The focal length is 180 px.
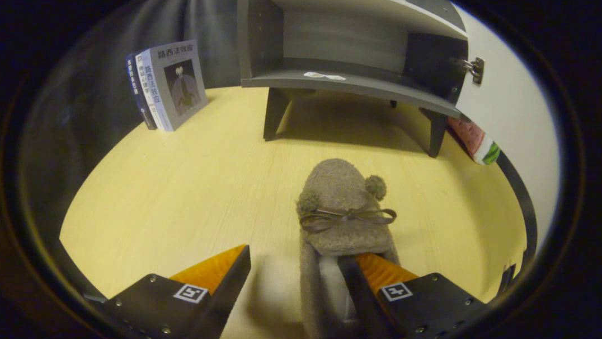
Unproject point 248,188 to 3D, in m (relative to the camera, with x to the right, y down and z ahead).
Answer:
(-0.078, 0.032, 0.265)

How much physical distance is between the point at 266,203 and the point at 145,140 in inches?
14.84

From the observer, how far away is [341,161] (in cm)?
19.7

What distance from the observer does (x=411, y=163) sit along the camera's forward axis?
325 mm

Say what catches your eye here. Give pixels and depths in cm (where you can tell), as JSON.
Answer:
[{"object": "bare desk", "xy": [169, 193], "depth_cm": 23.7}, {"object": "slipper", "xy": [343, 216], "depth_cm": 13.8}, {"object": "cabinet", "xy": [348, 42]}]

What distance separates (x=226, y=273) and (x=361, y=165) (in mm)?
286

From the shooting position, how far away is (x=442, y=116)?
272 millimetres

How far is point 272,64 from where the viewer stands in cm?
30.6

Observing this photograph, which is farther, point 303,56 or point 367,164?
point 303,56

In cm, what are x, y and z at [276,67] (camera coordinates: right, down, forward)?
(-4.5, -22.3, 29.6)

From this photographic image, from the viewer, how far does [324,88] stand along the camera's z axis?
232 mm

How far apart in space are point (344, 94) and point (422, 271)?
61.6 cm

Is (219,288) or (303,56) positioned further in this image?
(303,56)

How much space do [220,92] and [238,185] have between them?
45.9 centimetres

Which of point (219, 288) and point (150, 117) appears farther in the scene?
point (150, 117)

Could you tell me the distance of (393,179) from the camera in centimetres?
29.2

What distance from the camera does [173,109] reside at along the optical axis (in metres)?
0.342

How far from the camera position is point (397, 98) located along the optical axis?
0.229m
